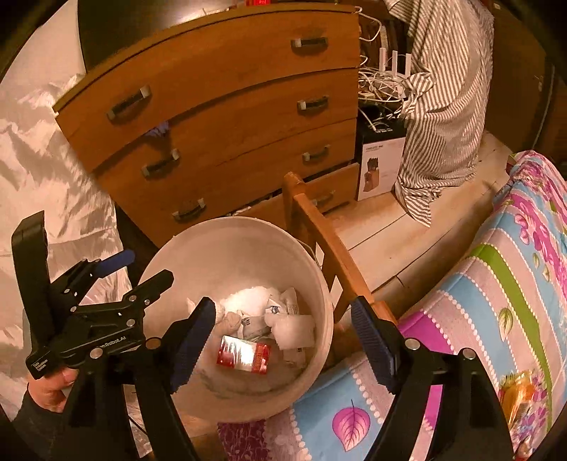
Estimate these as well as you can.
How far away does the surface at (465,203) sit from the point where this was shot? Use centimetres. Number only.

83.7

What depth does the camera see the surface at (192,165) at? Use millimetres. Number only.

492

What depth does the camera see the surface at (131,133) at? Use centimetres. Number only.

33.8

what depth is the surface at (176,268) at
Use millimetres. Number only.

279

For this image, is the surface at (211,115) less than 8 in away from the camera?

No

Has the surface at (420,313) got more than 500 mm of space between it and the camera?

No

